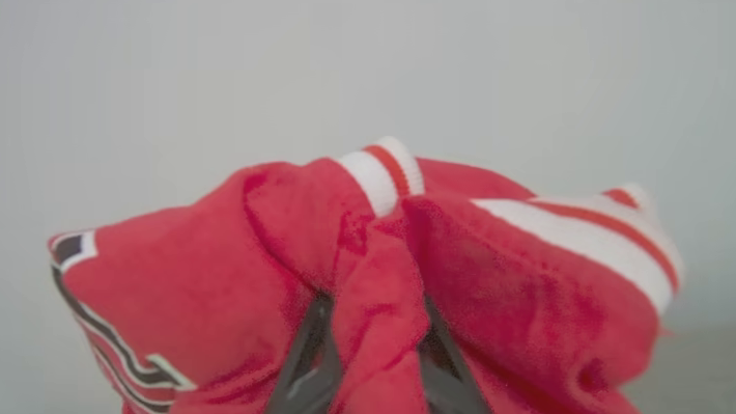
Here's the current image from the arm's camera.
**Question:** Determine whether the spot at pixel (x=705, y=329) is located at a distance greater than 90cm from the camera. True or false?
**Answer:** False.

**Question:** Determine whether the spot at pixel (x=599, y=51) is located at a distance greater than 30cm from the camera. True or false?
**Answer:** True.

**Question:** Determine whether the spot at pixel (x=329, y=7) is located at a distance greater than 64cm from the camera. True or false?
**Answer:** False.

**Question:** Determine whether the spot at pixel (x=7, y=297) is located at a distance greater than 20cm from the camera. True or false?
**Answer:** True.

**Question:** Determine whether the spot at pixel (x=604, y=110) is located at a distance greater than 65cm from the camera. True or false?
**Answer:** False.

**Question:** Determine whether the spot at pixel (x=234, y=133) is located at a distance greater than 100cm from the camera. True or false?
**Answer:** False.

